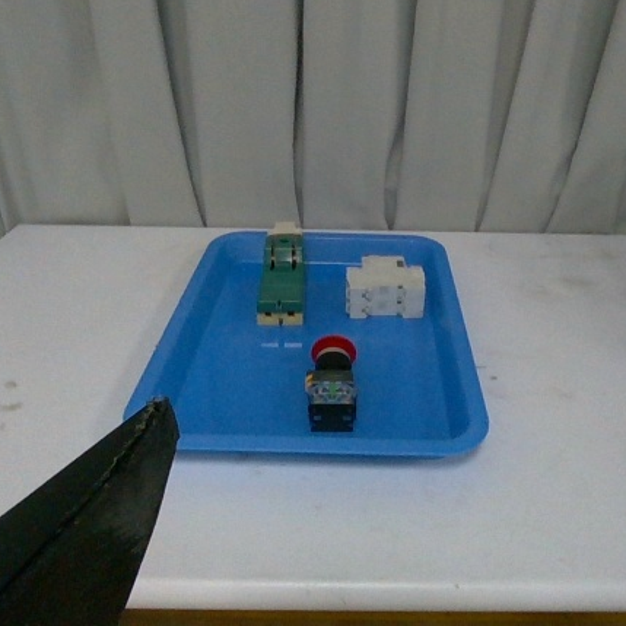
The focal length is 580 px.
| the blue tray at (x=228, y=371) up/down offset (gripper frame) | down by 259mm |
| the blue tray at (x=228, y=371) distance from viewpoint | 521mm |
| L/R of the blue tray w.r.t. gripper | left |
